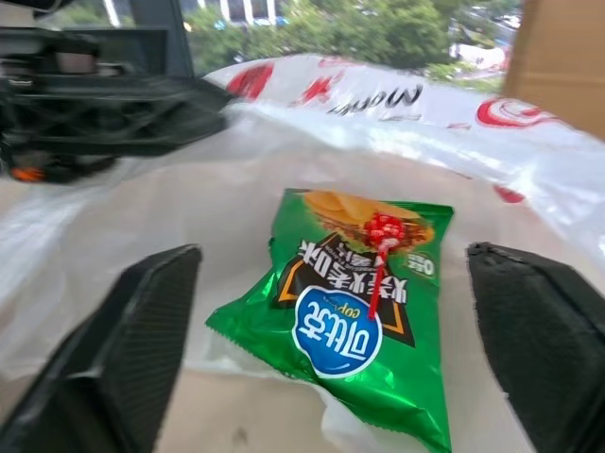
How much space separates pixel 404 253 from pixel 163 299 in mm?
144

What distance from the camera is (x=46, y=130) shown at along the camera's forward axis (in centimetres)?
12.8

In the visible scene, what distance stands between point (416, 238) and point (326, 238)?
0.049 meters

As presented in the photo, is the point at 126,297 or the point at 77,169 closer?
the point at 126,297

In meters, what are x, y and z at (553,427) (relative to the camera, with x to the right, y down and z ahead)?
(0.046, 0.036, 0.067)

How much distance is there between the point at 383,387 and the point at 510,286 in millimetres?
81

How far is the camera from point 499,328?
8.3 cm

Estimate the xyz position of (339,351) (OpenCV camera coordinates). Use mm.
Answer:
(17, 52, 154)

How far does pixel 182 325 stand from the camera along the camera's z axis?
0.085 m

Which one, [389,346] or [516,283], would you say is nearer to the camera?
[516,283]

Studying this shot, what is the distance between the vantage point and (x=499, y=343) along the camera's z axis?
3.27 inches

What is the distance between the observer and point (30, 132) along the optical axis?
12.8 cm

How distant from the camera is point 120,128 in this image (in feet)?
0.423

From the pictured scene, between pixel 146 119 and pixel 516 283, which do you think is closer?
pixel 516 283

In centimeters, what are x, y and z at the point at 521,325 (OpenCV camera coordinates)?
(4.5, 2.0, 7.5)

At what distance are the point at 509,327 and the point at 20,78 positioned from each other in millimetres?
161

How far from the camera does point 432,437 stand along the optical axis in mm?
136

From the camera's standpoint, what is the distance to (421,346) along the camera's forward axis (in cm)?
15.7

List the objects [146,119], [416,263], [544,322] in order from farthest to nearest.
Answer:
[416,263], [146,119], [544,322]

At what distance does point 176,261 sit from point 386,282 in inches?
4.67

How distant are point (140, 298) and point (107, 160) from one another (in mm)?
107

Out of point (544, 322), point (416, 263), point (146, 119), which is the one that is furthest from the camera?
point (416, 263)

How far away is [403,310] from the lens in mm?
169
